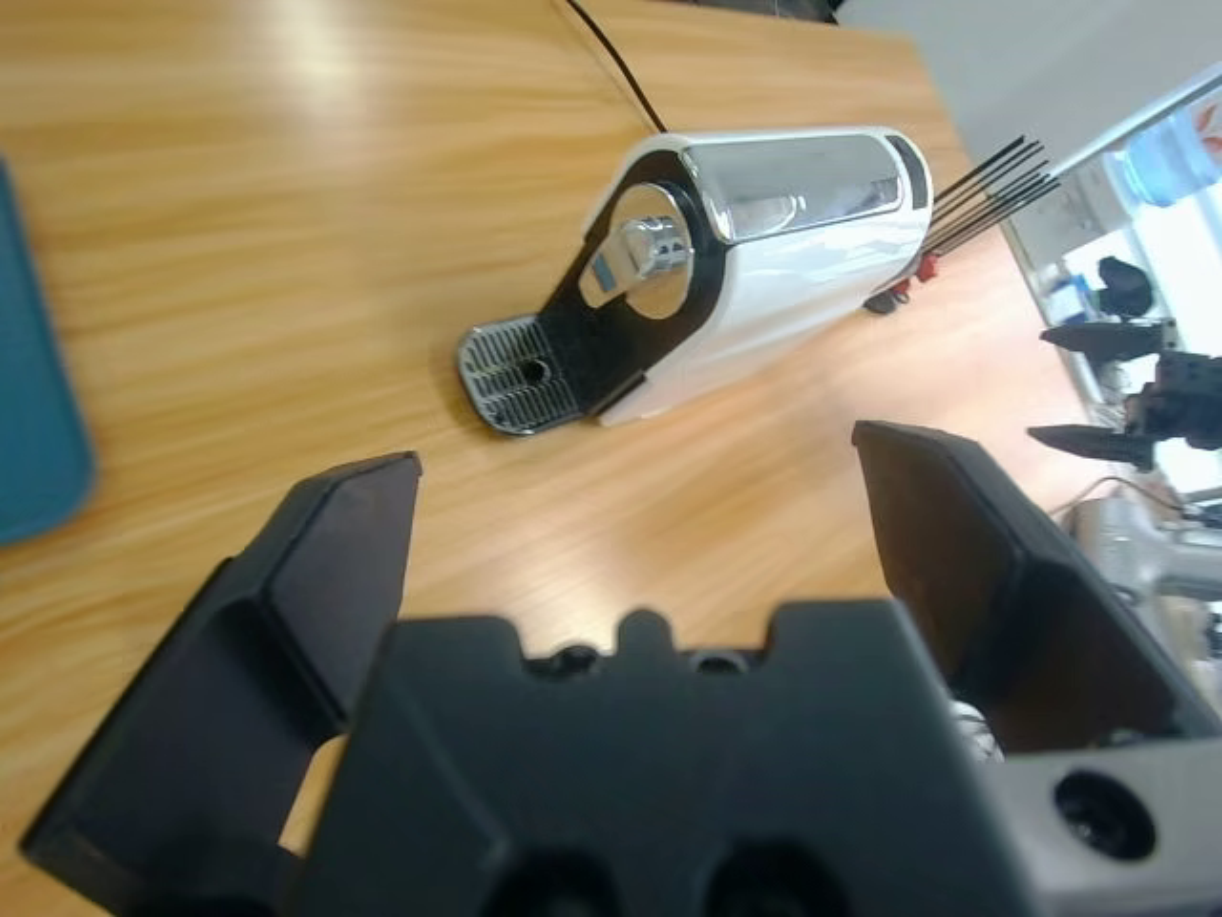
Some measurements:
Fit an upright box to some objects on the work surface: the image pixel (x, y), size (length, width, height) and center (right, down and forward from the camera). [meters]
1. white coffee machine: [707, 258], [0.250, 0.102, 0.215], [0.047, -0.099, 0.386] m

